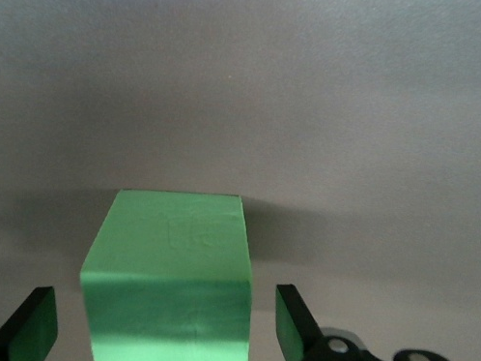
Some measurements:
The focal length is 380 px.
claw tip to the green block at (x=166, y=273) distance: 5 cm
